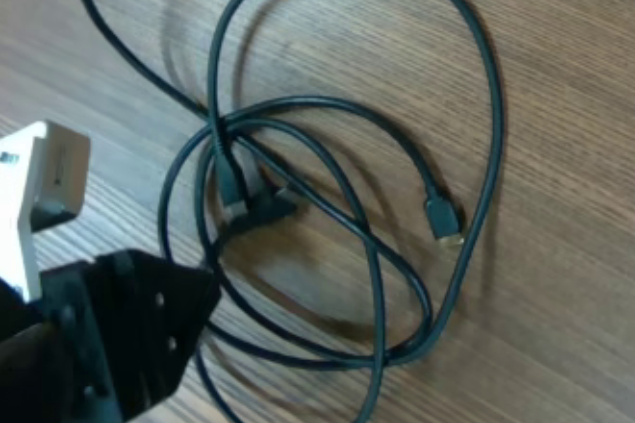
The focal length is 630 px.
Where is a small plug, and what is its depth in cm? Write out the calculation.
Pixel: (439, 208)
Edges: (436, 194), (452, 248)
Size in the image = √((452 − 436)² + (248 − 194)²) = 56 px
Actual size ≈ 3.1 cm
Depth = focal length × actual size / size in the image = 630 × 3.1 / 56 = 34.9 cm
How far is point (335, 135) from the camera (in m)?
0.343
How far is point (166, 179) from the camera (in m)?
0.375
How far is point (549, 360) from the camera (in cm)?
32.0
